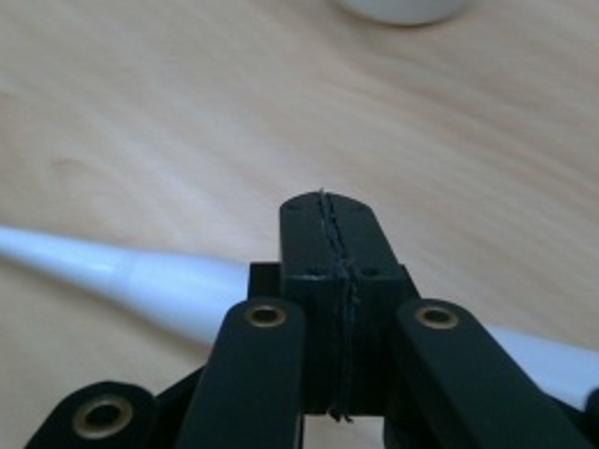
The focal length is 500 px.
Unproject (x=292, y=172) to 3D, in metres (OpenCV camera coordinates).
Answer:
(-0.003, -0.018, 0.175)

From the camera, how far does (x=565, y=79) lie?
0.193m

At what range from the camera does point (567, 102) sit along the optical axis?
0.188 metres

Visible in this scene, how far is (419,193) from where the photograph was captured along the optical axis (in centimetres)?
17.1

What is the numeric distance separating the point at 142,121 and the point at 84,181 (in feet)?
0.104

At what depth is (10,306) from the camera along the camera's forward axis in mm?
153

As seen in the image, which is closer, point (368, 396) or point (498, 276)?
point (368, 396)

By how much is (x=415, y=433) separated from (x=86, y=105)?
0.174 m

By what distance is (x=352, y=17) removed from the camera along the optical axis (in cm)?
21.1

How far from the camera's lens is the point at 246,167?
0.176 metres

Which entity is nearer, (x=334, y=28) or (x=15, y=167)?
(x=15, y=167)

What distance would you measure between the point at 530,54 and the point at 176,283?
16.2 cm

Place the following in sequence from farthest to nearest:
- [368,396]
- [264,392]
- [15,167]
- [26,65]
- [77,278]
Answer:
[26,65], [15,167], [77,278], [368,396], [264,392]

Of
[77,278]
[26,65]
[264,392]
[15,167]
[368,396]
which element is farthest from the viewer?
[26,65]

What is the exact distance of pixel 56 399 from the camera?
140 millimetres

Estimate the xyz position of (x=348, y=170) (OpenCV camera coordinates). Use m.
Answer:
(0.017, -0.019, 0.175)

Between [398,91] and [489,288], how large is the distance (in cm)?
8.1

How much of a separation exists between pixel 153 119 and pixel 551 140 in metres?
0.145

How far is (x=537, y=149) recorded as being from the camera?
0.178 m

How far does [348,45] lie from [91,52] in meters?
0.107

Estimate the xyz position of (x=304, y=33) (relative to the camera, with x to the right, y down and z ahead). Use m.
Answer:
(0.002, -0.080, 0.207)

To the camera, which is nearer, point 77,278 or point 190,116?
point 77,278

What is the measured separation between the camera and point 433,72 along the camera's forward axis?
196 millimetres
